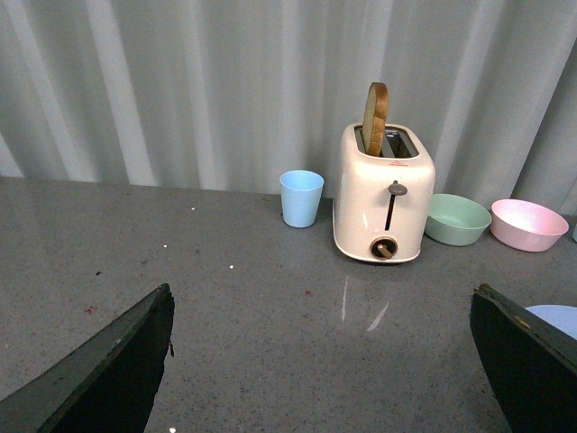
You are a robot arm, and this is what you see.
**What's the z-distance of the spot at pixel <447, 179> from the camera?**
29.1 inches

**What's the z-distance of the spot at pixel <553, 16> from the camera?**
21.4 inches

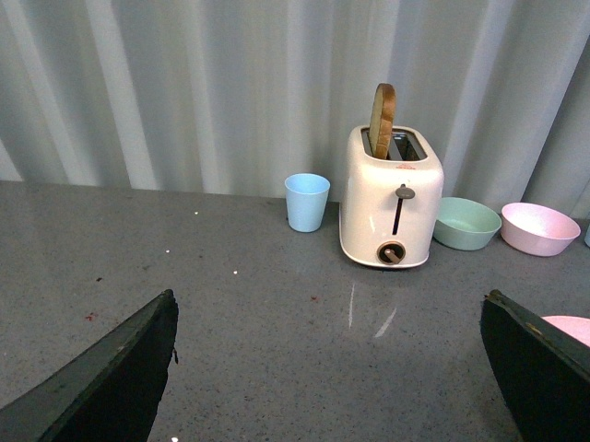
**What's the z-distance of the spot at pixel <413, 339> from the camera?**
17.8 inches

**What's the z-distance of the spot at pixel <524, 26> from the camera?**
23.1 inches

